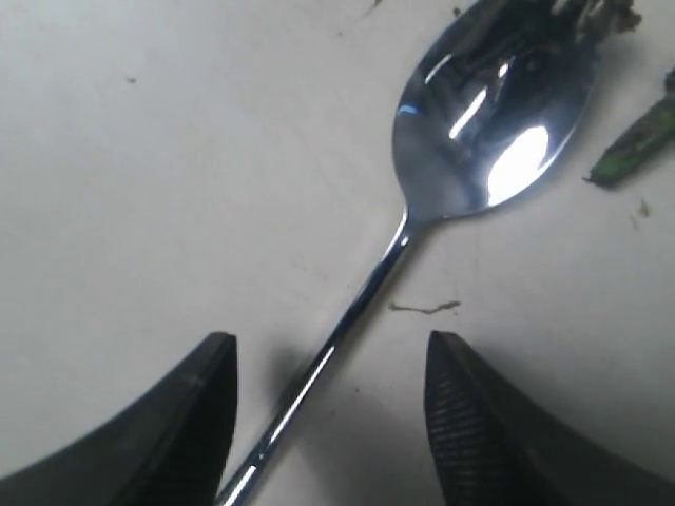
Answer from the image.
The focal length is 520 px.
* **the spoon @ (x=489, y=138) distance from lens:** 12 cm
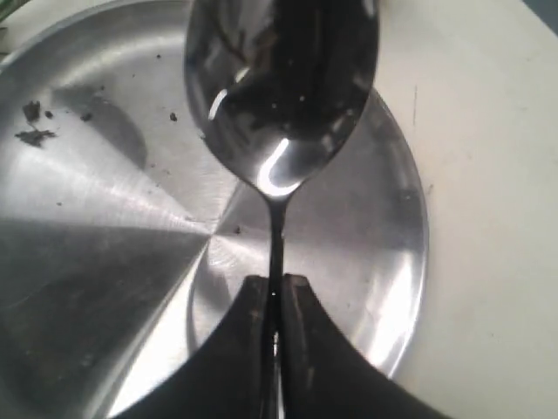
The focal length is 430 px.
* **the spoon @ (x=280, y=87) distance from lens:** 11 cm
